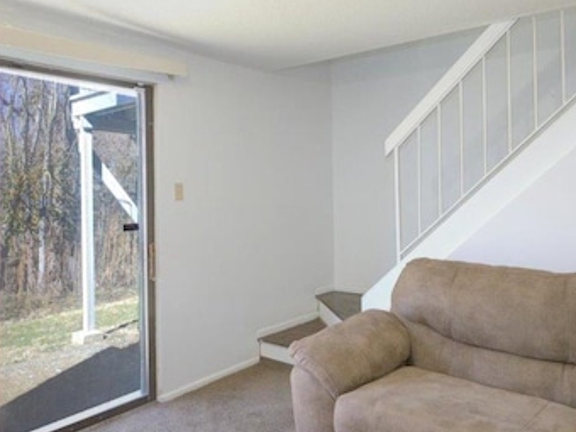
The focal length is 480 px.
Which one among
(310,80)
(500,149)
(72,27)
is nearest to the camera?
(72,27)

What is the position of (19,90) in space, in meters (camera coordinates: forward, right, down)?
(2.59, -1.42, -0.68)

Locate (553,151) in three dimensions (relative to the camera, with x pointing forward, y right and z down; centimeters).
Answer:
(236, 137, -34)

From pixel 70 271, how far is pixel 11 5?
1.45 metres

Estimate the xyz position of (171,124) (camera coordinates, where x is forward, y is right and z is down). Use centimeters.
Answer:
(319, -76, -62)

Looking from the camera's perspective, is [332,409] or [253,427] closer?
[332,409]

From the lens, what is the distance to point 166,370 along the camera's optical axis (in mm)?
3242

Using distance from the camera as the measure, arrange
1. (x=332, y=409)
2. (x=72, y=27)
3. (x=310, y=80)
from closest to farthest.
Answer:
1. (x=332, y=409)
2. (x=72, y=27)
3. (x=310, y=80)

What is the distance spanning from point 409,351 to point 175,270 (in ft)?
5.35

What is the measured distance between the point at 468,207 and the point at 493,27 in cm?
100

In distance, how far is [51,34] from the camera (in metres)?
2.56

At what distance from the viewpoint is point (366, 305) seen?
307 centimetres

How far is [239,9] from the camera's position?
2.40 m

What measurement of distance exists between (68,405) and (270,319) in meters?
1.56

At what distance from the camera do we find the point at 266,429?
9.16ft

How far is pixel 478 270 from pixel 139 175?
6.92ft

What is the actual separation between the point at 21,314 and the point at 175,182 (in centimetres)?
114

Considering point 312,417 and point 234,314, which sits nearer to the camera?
point 312,417

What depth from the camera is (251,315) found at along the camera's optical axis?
381cm

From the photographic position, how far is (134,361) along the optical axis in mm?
3192

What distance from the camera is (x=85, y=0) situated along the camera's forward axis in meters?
2.33

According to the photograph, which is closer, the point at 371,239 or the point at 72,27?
the point at 72,27

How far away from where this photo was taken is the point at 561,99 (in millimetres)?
3146
